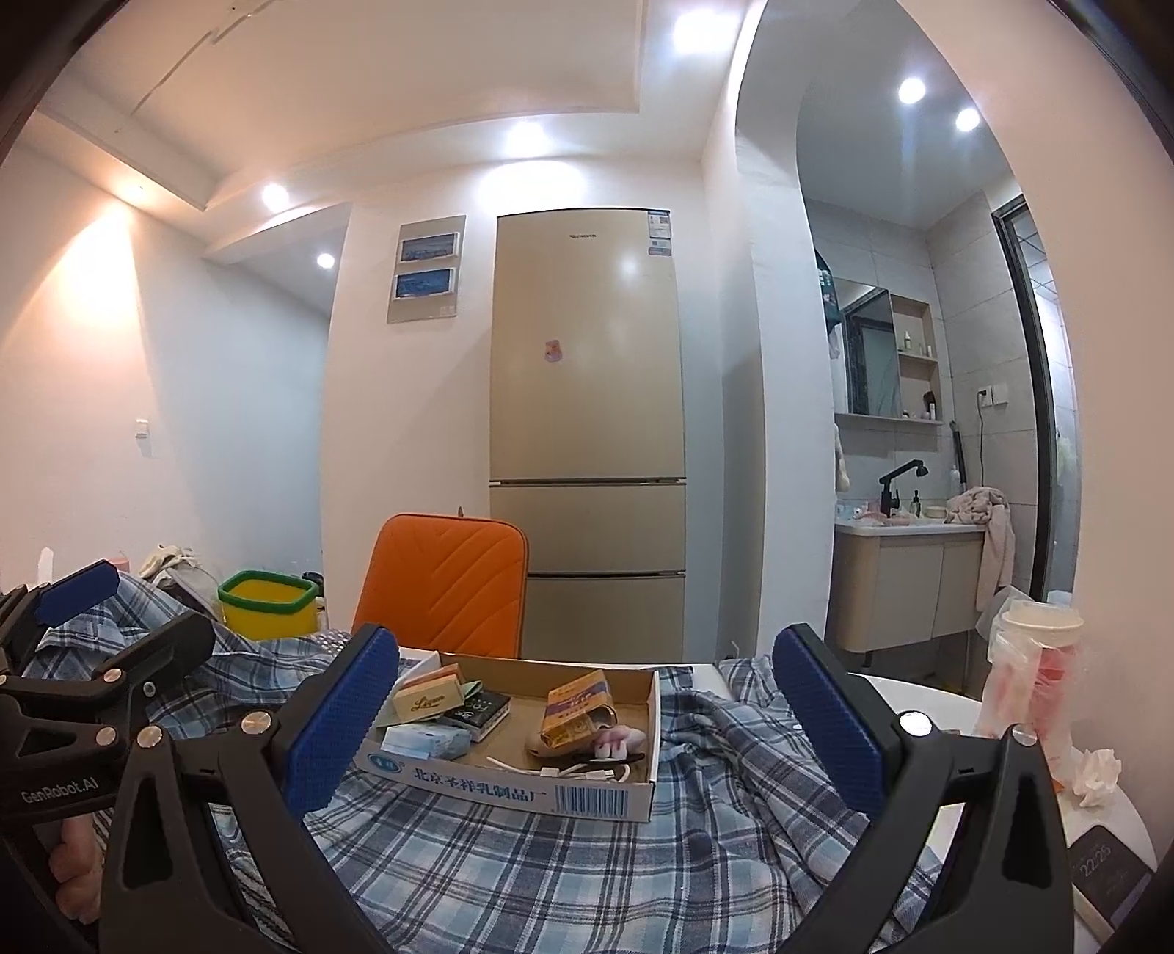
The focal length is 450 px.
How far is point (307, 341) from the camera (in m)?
2.944
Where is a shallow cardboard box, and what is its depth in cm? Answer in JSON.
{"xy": [470, 780], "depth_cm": 26.3}
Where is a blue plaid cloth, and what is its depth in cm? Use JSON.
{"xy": [748, 833], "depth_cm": 21.8}
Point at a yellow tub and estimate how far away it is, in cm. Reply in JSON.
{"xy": [263, 604], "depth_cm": 43.4}
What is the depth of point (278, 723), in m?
0.062
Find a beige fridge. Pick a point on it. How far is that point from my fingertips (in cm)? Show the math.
Where the fingertips would meet: at (590, 619), depth ~ 12.9 cm
Beige fridge: at (585, 365), depth ~ 115.7 cm
Ahead = object depth - fingertip depth = 115.7 - 12.9 = 102.8 cm
Right of the fingertips ~ -0.5 cm
Down from the fingertips ~ -37.8 cm
Total distance = sqrt(ahead**2 + right**2 + down**2) = sqrt(102.8**2 + (-0.5)**2 + (-37.8)**2) = 109.5 cm
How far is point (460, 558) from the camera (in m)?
0.660
